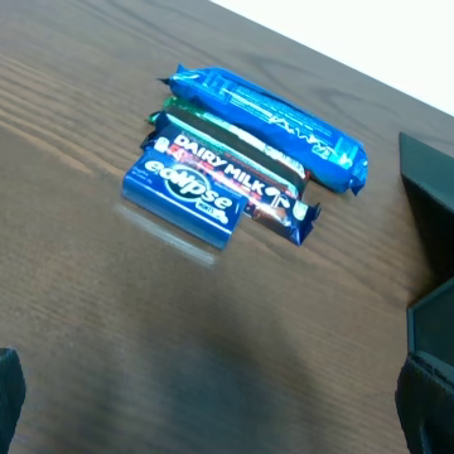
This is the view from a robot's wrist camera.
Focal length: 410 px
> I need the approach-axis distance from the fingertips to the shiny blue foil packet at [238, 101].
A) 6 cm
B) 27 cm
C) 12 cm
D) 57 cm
B
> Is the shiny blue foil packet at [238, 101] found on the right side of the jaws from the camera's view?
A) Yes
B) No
A
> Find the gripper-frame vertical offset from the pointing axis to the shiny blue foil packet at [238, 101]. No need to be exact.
2 cm up
